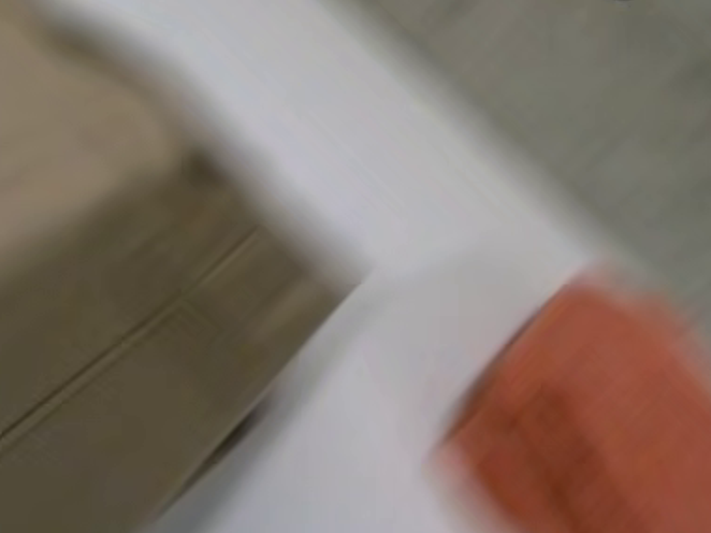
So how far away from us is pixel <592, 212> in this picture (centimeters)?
66.0 cm
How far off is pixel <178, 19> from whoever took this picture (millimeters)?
422 mm
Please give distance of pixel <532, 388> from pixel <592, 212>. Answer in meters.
0.382 m
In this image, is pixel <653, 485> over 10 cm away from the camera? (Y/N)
Y
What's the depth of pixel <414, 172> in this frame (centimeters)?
48.6 cm
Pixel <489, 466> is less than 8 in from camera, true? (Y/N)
N
